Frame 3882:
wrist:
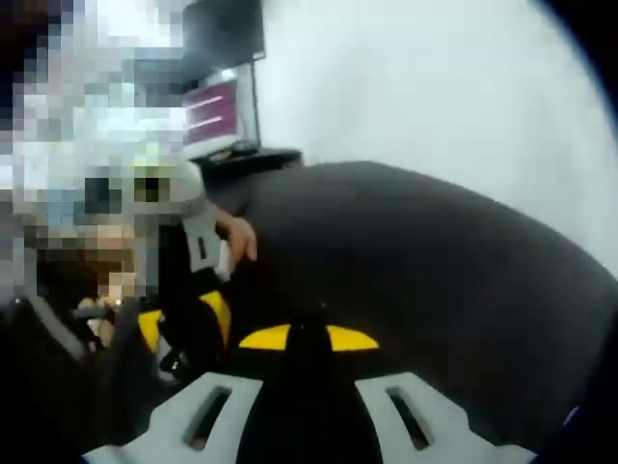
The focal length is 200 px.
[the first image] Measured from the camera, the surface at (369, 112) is 64cm away.
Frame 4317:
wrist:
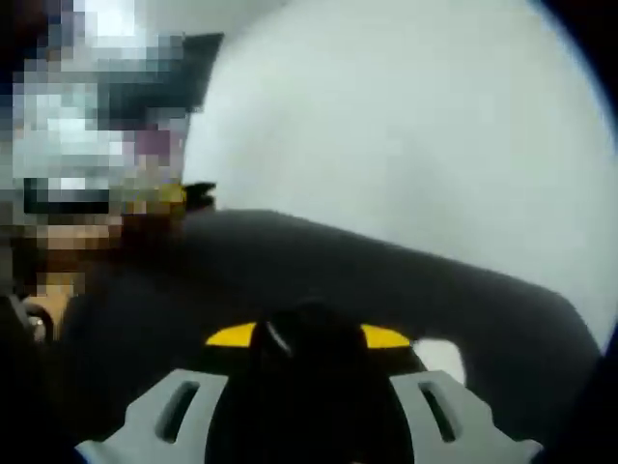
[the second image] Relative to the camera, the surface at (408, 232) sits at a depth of 51cm.
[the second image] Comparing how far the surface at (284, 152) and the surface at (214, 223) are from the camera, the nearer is the surface at (214, 223).
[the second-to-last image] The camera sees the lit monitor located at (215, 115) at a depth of 56cm.
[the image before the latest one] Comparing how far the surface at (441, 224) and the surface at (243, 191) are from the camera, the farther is the surface at (243, 191).
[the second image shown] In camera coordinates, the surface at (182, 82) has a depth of 48cm.
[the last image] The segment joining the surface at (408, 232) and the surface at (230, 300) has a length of 48cm.
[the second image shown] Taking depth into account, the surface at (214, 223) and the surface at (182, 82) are 55cm apart.
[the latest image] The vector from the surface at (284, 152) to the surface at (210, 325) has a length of 79cm.
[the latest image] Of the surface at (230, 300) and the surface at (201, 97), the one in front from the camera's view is the surface at (230, 300).
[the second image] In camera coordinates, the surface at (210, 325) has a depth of 15cm.
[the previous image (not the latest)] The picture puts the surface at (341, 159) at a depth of 92cm.
